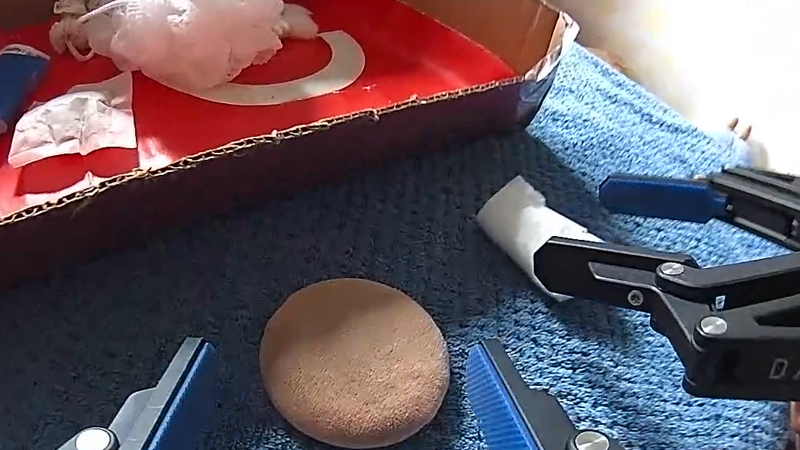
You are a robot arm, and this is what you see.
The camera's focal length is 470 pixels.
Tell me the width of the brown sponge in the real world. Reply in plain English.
Just about 53 millimetres.
